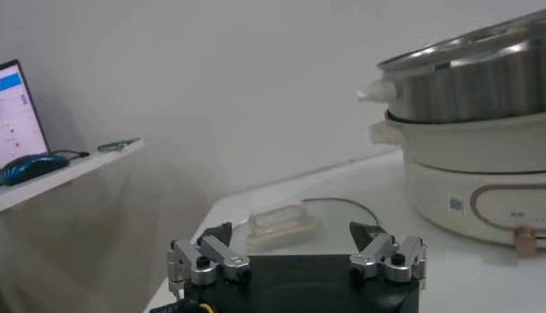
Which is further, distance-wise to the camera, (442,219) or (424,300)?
(442,219)

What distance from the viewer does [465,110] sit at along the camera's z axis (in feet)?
0.94

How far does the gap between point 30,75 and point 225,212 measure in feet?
2.05

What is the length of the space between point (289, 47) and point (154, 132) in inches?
15.85

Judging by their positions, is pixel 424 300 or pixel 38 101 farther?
pixel 38 101

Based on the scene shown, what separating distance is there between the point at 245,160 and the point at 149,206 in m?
0.31

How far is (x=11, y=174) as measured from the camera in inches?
18.69

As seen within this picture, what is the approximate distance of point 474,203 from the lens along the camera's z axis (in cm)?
31.0

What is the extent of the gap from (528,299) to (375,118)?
0.49 m

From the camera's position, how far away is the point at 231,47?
688mm

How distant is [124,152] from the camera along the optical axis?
57.2 cm

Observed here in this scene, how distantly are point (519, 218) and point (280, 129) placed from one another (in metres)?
0.51

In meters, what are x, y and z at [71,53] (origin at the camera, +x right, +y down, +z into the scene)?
(-0.502, -0.256, 0.733)

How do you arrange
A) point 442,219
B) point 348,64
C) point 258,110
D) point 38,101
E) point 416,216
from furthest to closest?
1. point 38,101
2. point 258,110
3. point 348,64
4. point 416,216
5. point 442,219

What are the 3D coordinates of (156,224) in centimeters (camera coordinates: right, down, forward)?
(-33.0, 19.2, 83.2)

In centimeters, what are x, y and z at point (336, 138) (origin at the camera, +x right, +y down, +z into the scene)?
(15.5, -4.3, 71.6)

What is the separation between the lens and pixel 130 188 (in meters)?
0.81

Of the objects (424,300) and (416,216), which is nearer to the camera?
(424,300)

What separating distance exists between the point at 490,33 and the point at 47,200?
43.97 inches

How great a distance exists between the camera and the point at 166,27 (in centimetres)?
69.2

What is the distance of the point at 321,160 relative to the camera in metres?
0.73

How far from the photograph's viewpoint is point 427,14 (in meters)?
0.62

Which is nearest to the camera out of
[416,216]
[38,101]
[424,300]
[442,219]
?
[424,300]
